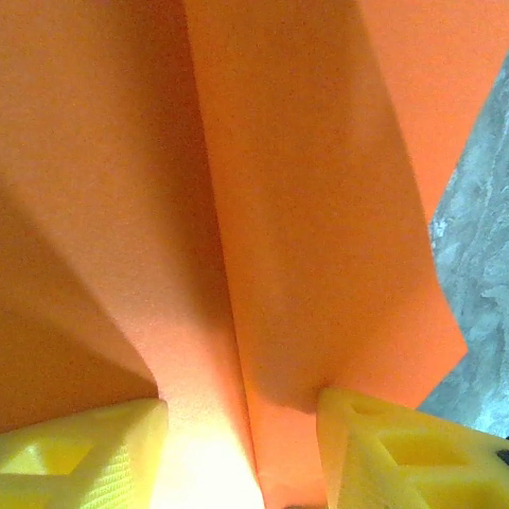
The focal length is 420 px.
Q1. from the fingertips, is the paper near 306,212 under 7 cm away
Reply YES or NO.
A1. YES

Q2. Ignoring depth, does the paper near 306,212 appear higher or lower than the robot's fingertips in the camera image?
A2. higher

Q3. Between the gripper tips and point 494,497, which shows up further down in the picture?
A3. point 494,497

